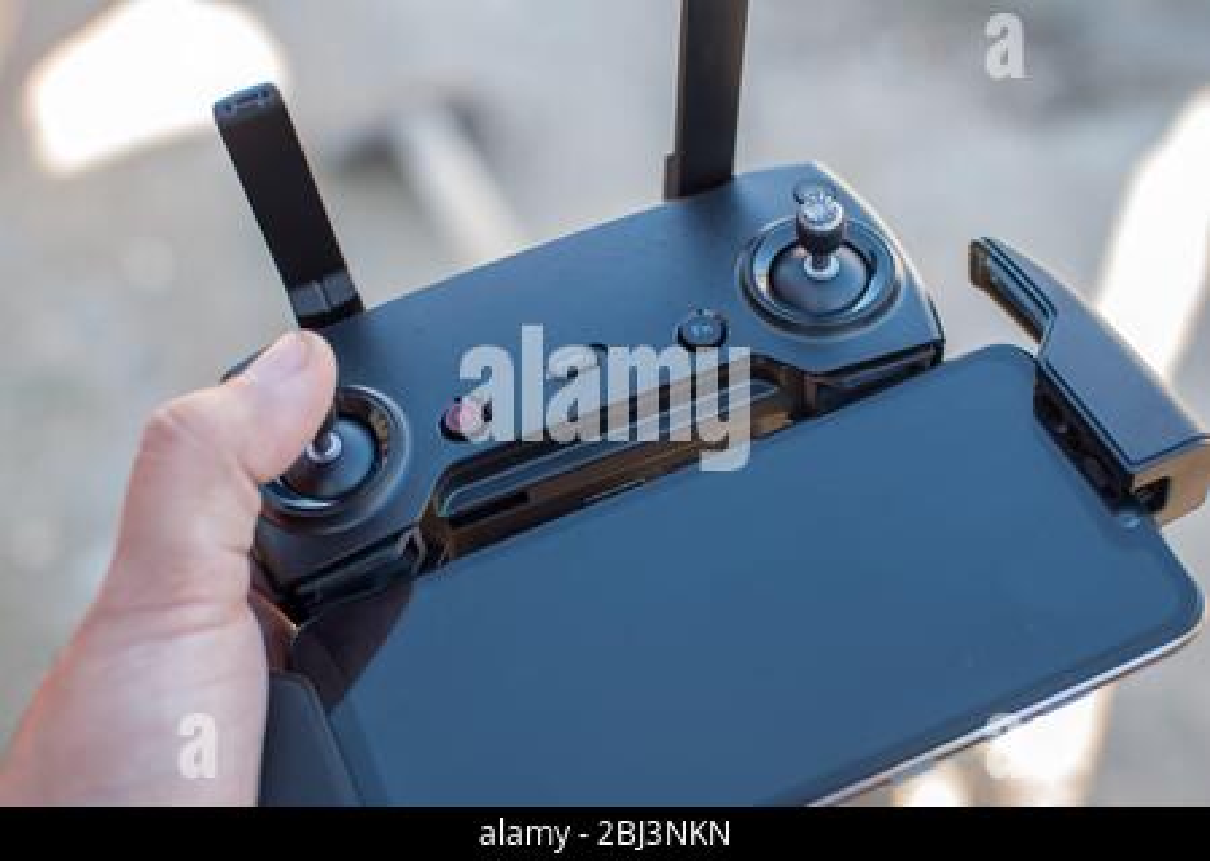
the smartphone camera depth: 38 cm
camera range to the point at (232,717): 38 cm
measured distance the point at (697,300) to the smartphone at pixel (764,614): 6 cm
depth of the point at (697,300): 41 cm
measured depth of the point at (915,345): 41 cm
